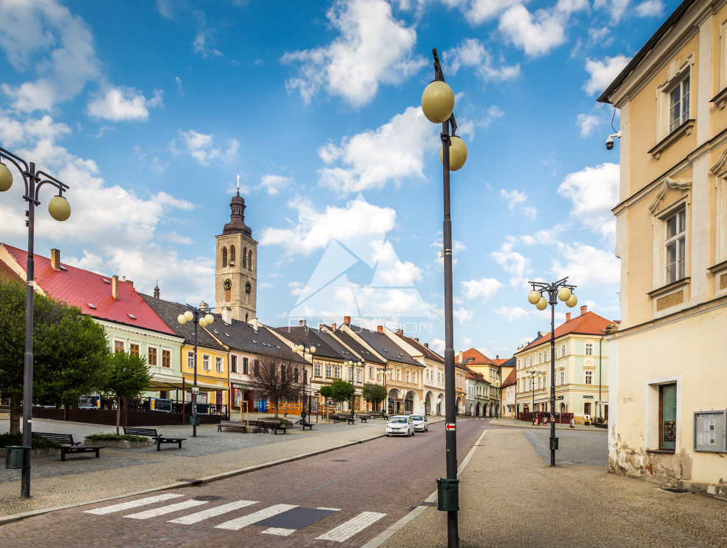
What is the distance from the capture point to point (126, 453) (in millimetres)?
19302

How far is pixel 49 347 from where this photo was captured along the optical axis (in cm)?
1739

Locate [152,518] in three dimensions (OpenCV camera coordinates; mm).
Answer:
(-3451, 3990, 9637)

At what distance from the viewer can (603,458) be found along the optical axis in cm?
2036

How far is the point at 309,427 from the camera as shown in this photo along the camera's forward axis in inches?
1423

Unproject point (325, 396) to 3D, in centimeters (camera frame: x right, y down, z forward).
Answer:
(-340, 1074, 5175)

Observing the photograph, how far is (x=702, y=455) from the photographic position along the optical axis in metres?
11.5

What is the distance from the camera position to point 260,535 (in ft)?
28.6

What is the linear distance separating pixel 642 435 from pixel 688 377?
94.2 inches

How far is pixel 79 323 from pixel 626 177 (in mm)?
17161

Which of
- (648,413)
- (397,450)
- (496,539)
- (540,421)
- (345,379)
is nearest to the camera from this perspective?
(496,539)

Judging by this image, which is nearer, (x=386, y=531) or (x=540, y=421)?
(x=386, y=531)

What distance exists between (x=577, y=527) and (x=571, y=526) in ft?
0.31

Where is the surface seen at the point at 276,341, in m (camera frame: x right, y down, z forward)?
(-10.07, 7.81, 68.12)

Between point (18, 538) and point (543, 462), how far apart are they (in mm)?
15135

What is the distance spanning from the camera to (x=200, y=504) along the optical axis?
35.9 ft

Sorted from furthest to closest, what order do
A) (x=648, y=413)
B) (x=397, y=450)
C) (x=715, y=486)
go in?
1. (x=397, y=450)
2. (x=648, y=413)
3. (x=715, y=486)

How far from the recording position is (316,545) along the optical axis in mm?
8242

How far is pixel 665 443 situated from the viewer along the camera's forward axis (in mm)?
13335

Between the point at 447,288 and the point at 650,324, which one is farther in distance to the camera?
the point at 650,324

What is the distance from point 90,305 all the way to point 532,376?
36825 mm

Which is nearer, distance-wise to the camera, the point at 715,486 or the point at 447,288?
the point at 447,288

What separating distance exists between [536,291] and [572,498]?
30.3 ft
